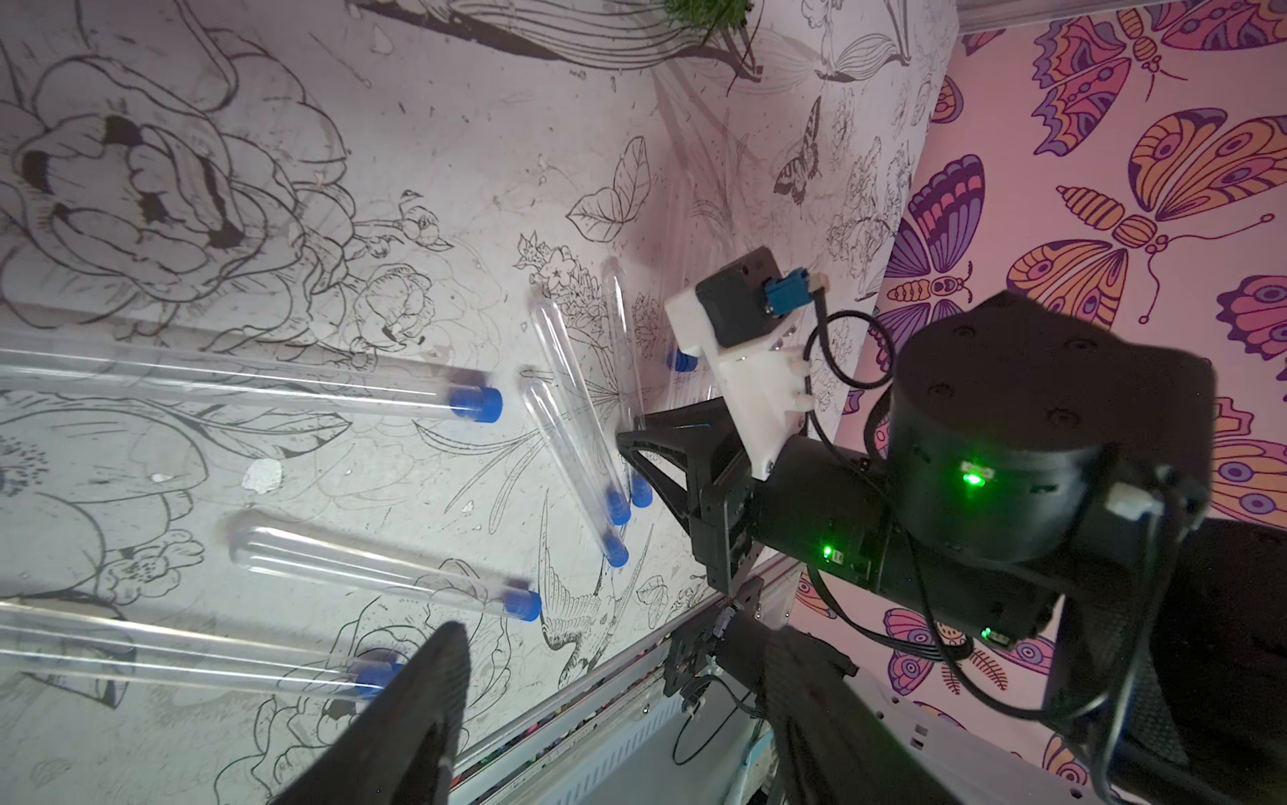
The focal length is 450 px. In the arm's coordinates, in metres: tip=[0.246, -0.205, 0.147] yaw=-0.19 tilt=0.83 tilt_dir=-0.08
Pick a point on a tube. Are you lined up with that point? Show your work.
Tube: pixel (275, 551)
Going straight down, the gripper lands at: (369, 436)
Gap right in the picture ≈ -0.039 m
Gap up in the picture ≈ -0.030 m
Picture right, in the arm's axes = (cos(yaw), sin(yaw)) = (cos(-0.19), sin(-0.19)) = (0.982, -0.189)
Picture up, in the arm's axes = (-sin(yaw), cos(yaw)) = (0.189, 0.982)
Move = gap right × picture right + gap up × picture up = -0.039 × (0.982, -0.189) + (-0.030) × (0.189, 0.982) = (-0.044, -0.022) m
Goal = tip + move = (0.246, -0.205) + (-0.044, -0.022) = (0.202, -0.227) m
Distance to move = √((-0.044)² + (-0.022)²) = 0.049 m
Lined up (within 0.02 m)? 0.049 ≥ 0.02, so no
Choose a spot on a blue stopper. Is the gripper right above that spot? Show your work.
Blue stopper: pixel (520, 602)
Going straight down, the gripper lands at: (369, 436)
Gap right in the picture ≈ 0.055 m
Gap up in the picture ≈ -0.117 m
Picture right, in the arm's axes = (cos(yaw), sin(yaw)) = (cos(-0.19), sin(-0.19)) = (0.982, -0.189)
Picture up, in the arm's axes = (-sin(yaw), cos(yaw)) = (0.189, 0.982)
Move = gap right × picture right + gap up × picture up = 0.055 × (0.982, -0.189) + (-0.117) × (0.189, 0.982) = (0.032, -0.125) m
Goal = tip + move = (0.246, -0.205) + (0.032, -0.125) = (0.278, -0.330) m
Distance to move = √(0.032² + (-0.125)²) = 0.129 m
Lined up (within 0.02 m)? 0.129 ≥ 0.02, so no
